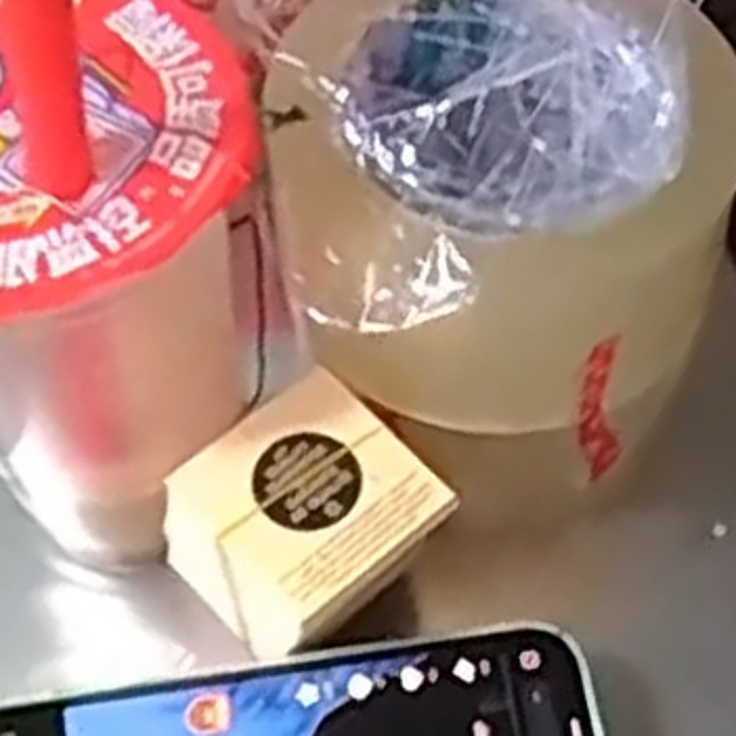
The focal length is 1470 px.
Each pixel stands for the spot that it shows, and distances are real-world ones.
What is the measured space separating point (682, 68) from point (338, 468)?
11.8cm

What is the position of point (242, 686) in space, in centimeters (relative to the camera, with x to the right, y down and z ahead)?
(-2.9, 7.3, 34.0)

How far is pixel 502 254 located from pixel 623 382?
51 mm

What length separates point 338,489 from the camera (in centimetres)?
31.9

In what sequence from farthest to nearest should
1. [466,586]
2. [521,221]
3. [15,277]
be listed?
[466,586]
[521,221]
[15,277]

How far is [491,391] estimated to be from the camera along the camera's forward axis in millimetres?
336

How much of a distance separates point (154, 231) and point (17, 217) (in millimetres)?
26

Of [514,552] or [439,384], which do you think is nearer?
[439,384]

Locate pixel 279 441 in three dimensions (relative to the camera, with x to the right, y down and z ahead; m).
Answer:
(-0.019, 0.016, 0.324)

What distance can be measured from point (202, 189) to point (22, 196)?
3.4cm

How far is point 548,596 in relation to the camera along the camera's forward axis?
1.297ft

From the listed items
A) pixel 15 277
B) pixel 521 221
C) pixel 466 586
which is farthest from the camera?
pixel 466 586

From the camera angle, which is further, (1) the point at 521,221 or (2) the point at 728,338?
(2) the point at 728,338

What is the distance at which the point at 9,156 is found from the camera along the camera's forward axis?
0.949 ft

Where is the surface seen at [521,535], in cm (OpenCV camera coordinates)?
(4.1, 4.5, 39.5)

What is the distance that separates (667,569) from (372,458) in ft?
0.37

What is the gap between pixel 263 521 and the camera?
1.034 feet

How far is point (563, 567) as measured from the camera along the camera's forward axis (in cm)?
39.5

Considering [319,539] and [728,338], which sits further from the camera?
[728,338]

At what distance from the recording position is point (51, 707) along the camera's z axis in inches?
13.37

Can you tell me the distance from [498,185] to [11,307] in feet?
0.34

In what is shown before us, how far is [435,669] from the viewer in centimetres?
34.0

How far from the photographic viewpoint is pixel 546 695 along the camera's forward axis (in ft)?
1.10
